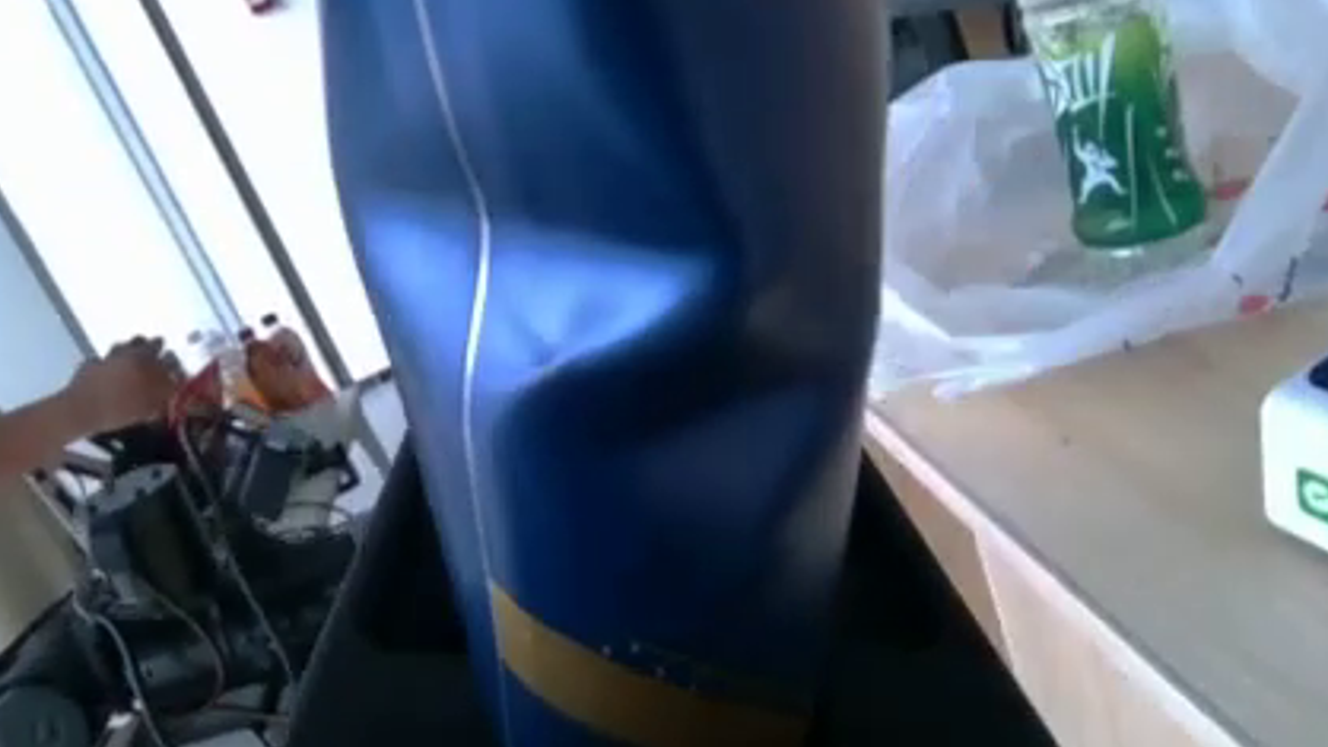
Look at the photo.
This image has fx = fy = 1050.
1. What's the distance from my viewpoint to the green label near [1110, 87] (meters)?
0.619
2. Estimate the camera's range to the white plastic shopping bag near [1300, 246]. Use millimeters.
521
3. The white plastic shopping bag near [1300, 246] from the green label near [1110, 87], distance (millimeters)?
151
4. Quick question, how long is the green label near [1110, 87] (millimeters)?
131
